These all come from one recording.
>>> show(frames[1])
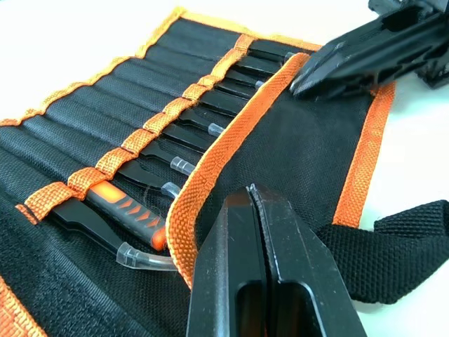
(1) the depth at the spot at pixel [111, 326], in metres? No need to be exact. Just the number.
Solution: 0.07
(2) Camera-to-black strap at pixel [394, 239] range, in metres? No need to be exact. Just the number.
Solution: 0.09
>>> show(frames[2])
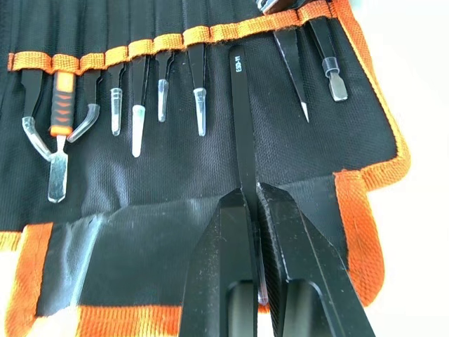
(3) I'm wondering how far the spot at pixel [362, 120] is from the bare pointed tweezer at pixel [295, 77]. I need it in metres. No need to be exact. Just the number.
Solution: 0.04
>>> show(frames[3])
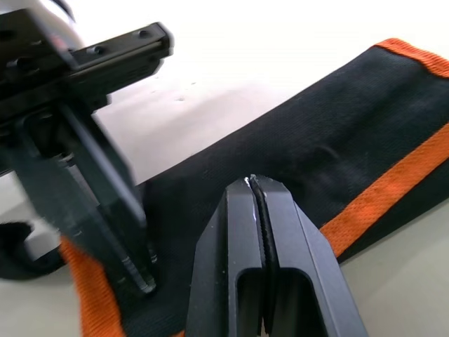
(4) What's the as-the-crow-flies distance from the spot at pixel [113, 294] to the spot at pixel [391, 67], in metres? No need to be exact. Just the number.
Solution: 0.16
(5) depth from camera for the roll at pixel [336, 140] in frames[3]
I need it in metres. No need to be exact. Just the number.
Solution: 0.12
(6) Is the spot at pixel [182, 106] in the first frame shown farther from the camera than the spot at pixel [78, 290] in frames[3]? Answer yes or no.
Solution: yes
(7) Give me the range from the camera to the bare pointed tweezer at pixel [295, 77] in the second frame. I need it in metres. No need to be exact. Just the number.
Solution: 0.14
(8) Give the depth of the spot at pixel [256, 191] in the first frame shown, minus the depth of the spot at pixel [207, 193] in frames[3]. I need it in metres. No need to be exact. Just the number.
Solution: -0.04
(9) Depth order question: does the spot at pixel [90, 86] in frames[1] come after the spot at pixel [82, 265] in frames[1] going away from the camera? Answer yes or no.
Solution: yes
